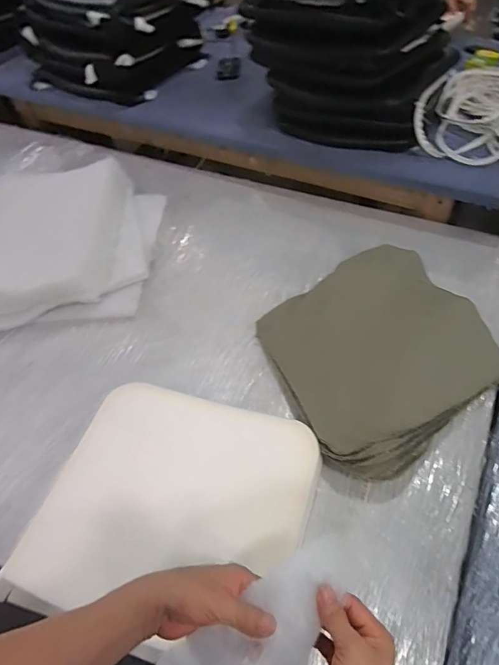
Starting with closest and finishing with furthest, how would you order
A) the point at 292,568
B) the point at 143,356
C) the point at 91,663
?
the point at 91,663 → the point at 292,568 → the point at 143,356

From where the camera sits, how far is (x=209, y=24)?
1.786 m

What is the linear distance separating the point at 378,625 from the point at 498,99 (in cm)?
139.8

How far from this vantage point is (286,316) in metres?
0.976

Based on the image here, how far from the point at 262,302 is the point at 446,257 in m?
0.496

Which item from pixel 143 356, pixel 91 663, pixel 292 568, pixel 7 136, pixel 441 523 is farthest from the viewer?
pixel 7 136

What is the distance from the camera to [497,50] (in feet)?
4.580

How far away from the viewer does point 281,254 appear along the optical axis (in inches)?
45.07

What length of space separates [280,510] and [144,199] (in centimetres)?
101.9

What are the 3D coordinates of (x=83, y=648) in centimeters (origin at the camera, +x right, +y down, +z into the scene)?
(-15.0, 28.9, 37.7)

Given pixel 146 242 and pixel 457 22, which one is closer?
pixel 146 242

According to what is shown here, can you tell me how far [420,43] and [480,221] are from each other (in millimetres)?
973

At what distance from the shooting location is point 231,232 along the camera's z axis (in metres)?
1.251

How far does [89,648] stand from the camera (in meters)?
0.378

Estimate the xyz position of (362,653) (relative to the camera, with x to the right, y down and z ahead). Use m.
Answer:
(0.110, 0.312, 0.379)

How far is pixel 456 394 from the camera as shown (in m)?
0.764

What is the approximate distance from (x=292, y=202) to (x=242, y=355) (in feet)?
1.880

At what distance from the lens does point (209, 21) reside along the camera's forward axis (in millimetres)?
1781

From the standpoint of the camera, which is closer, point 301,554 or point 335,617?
point 335,617

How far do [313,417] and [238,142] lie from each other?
994 millimetres

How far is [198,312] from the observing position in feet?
3.443

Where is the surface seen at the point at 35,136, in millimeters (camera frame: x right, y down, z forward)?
(-789, -726, 1647)

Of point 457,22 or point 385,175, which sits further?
point 457,22
